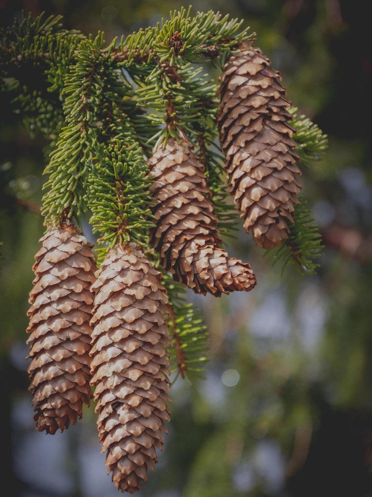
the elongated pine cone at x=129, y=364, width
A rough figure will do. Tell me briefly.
The elongated pine cone at x=129, y=364 is roughly 4 centimeters across.
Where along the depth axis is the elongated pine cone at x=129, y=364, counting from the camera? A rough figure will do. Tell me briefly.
Along the camera's viewing axis, the elongated pine cone at x=129, y=364 is 27 centimeters out.
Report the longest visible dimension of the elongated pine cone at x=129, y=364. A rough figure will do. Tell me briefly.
The real-world length of the elongated pine cone at x=129, y=364 comes to approximately 12 centimeters.
